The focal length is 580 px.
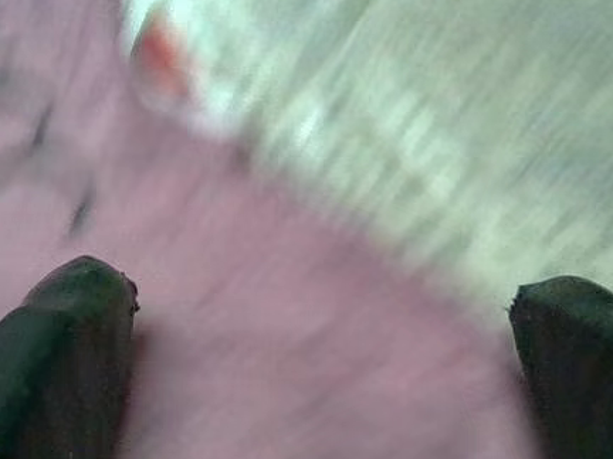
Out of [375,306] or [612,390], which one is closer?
[612,390]

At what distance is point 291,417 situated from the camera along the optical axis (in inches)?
3.77

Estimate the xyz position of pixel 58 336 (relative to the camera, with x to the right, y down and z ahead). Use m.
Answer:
(-0.029, 0.013, 0.067)

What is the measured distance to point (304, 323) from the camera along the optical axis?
0.362ft

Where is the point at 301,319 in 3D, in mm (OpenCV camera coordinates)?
(-1, 18, 111)

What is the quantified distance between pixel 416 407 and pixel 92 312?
0.187 ft

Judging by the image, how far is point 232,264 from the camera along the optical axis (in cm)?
12.1

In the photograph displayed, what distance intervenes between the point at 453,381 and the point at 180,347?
5.0 cm

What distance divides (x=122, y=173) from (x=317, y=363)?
0.074 meters

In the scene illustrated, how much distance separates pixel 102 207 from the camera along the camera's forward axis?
13.4 centimetres

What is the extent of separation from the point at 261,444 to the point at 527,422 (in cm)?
4.6

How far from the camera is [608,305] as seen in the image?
83 millimetres

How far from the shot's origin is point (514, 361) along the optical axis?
111 mm

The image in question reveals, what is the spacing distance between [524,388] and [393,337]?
0.98 inches

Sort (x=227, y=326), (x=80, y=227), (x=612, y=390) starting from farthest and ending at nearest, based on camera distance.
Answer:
1. (x=80, y=227)
2. (x=227, y=326)
3. (x=612, y=390)

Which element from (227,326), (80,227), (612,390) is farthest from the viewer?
(80,227)

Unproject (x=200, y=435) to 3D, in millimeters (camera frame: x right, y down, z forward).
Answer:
(-17, 34, 91)

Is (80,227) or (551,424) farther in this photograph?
(80,227)

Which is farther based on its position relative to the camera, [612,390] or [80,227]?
[80,227]

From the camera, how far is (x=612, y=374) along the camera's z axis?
0.073 m

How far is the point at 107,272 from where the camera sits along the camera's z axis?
0.091 m

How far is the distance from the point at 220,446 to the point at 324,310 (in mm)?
34

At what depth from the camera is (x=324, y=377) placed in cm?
10.2
